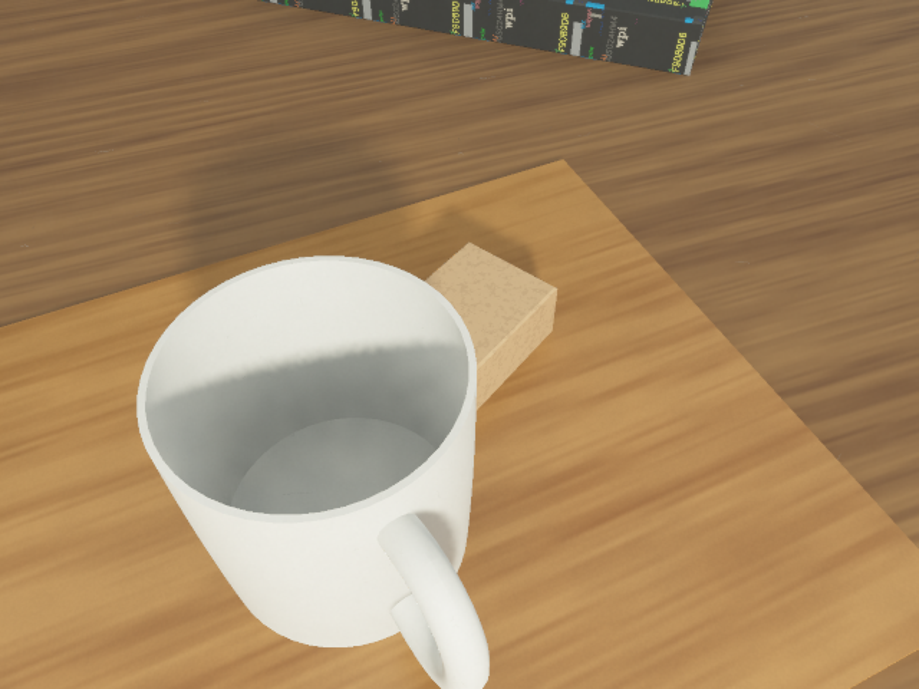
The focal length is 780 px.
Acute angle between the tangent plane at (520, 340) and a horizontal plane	90°
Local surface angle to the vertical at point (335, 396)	2°
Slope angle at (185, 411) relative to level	89°
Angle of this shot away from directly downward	40°
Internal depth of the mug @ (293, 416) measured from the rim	2.7 inches
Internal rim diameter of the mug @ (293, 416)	2.8 inches
